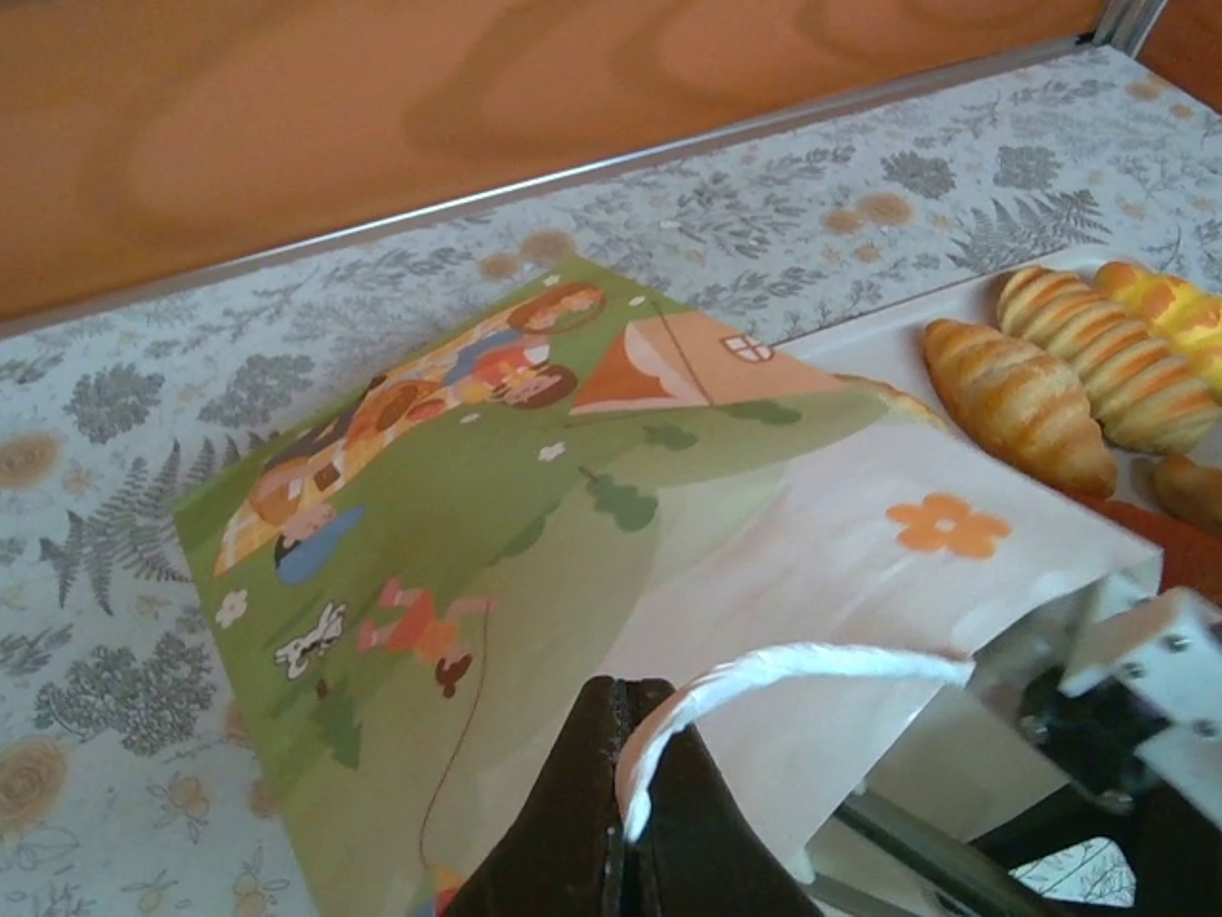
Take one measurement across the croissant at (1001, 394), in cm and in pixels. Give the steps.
Actual size ≈ 11.7 cm
Edge pixels: (924, 352), (1110, 453)
Size in the image = √((1110 − 924)² + (453 − 352)²) = 212 px
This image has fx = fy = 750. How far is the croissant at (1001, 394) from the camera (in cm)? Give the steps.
Distance from the camera = focal length × actual size ÷ size in the image = 750 × 11.7 ÷ 212 = 41.4 cm
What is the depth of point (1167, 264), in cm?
53.4
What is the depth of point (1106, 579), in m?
0.149
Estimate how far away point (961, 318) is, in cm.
49.7
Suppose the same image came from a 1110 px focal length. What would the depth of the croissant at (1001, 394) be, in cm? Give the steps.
Distance from the camera = focal length × actual size ÷ size in the image = 1110 × 11.7 ÷ 212 = 61.3 cm
